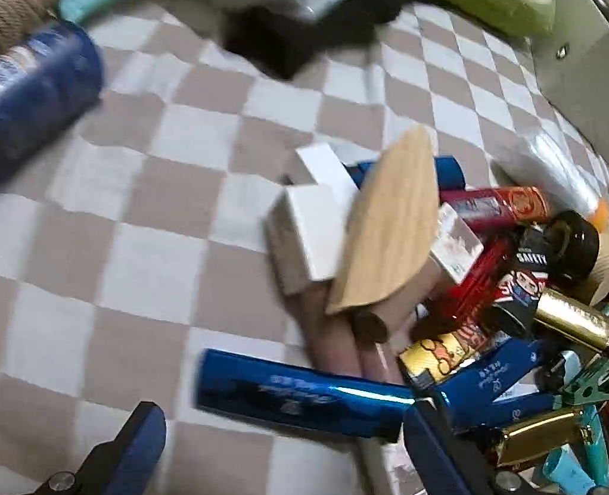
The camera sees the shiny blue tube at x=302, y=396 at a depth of 0.12 meters.
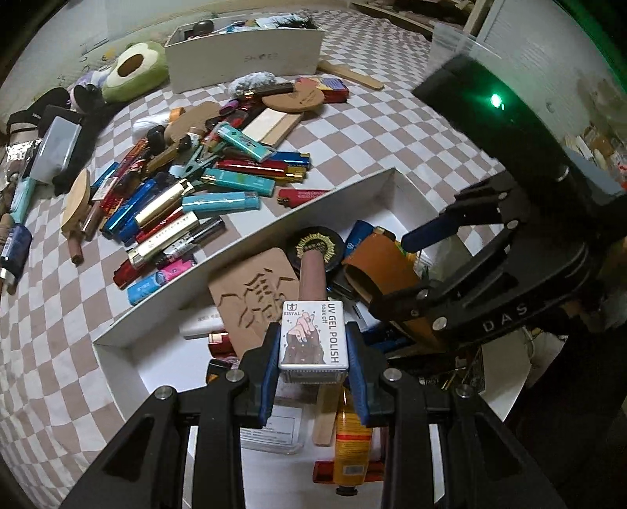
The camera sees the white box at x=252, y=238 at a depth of 0.17 meters.
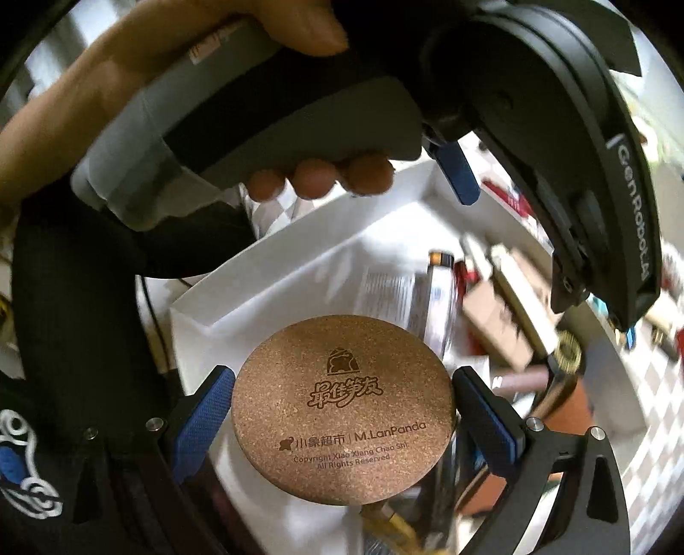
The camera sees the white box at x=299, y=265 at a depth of 0.23 meters.
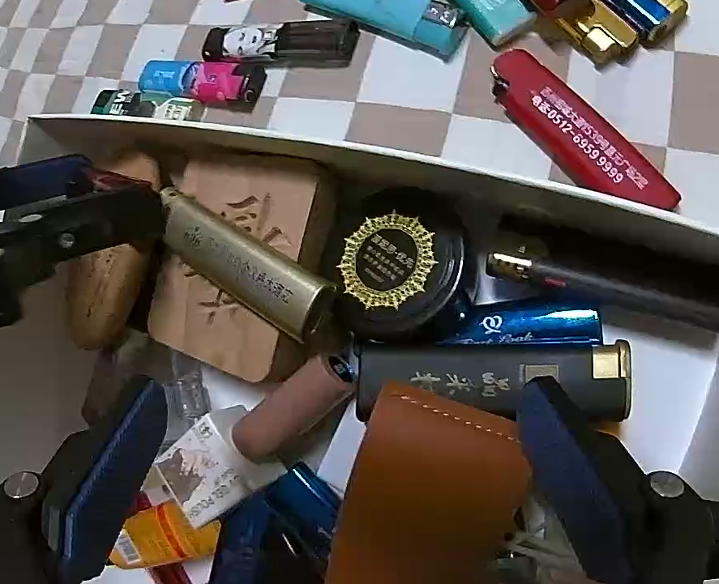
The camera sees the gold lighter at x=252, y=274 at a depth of 0.15 meters.
